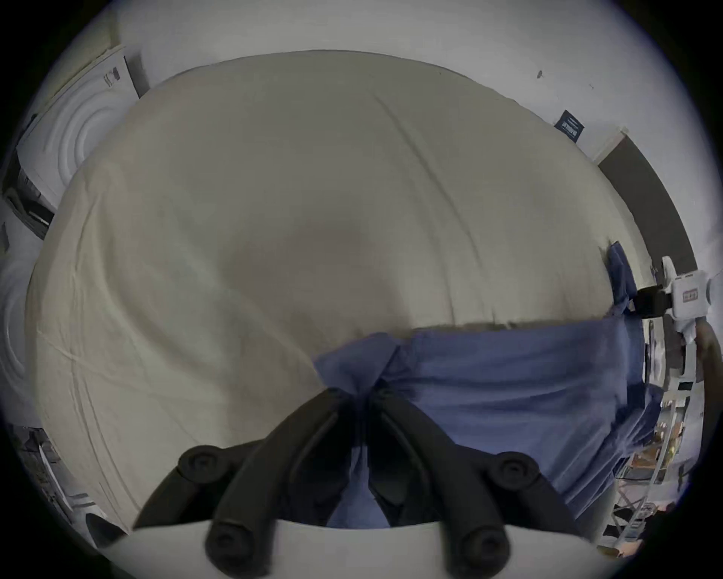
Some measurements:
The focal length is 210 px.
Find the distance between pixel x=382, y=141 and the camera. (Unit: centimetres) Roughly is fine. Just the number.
17

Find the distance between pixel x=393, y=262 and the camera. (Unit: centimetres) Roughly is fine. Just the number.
14

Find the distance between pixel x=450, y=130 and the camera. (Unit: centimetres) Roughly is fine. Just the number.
20

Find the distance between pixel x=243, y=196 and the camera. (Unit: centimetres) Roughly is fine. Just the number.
14

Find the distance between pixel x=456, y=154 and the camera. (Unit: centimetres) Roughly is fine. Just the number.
19

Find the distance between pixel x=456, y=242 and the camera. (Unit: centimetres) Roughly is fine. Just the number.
15

